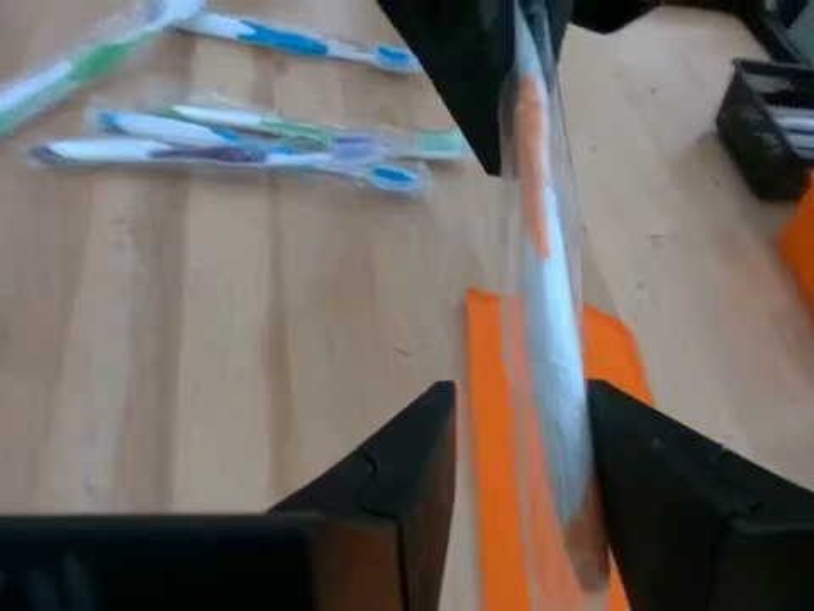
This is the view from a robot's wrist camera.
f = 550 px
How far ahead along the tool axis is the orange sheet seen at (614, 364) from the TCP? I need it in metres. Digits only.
0.175
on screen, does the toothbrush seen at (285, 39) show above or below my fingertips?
above
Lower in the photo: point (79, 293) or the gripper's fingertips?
the gripper's fingertips
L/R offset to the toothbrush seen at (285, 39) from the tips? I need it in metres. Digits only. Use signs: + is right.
-0.136
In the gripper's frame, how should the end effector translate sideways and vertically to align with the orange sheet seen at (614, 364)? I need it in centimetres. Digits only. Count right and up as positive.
[7.2, -7.9]
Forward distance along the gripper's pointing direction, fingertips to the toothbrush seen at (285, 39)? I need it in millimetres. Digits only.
326
